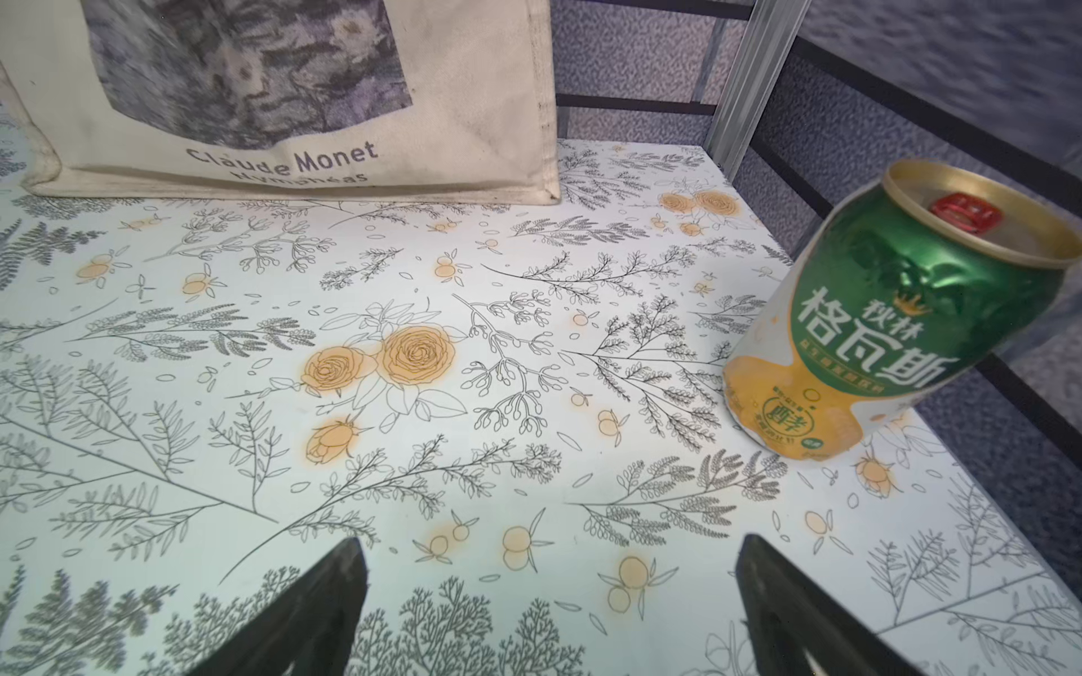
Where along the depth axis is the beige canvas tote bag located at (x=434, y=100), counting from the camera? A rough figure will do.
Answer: 239 mm
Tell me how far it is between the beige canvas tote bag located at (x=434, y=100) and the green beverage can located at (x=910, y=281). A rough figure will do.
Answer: 252 mm
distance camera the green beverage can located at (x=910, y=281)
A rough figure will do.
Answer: 115 mm
